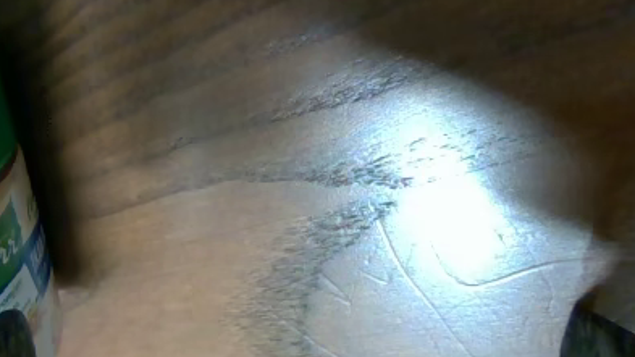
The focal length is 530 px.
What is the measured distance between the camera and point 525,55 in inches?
3.08

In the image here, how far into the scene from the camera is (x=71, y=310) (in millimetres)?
152

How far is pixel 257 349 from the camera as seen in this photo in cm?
13.1

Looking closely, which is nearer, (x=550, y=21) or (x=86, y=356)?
(x=550, y=21)

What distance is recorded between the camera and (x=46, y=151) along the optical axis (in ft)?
0.406

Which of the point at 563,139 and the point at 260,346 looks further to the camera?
the point at 260,346

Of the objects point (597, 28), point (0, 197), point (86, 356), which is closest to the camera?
point (597, 28)

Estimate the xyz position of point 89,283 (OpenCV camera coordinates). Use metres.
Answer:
(-0.063, 0.029, 0.143)

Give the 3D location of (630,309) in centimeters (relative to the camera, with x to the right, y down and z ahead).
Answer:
(5.3, 2.2, 9.2)

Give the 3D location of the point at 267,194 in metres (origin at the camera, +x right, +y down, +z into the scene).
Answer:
(-0.010, 0.003, 0.107)

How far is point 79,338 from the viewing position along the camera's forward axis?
0.158 metres

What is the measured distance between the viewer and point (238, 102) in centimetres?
9.9

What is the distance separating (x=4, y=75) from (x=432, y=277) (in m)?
0.105

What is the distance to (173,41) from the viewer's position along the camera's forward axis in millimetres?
97

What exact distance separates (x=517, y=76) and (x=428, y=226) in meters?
0.032

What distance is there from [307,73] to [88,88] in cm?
5.1

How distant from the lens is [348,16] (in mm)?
84

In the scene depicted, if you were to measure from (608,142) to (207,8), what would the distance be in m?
0.069

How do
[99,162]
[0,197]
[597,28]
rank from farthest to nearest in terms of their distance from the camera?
1. [99,162]
2. [0,197]
3. [597,28]

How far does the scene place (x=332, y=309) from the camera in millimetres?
116

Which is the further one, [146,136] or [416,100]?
[146,136]

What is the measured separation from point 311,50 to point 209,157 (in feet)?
0.108
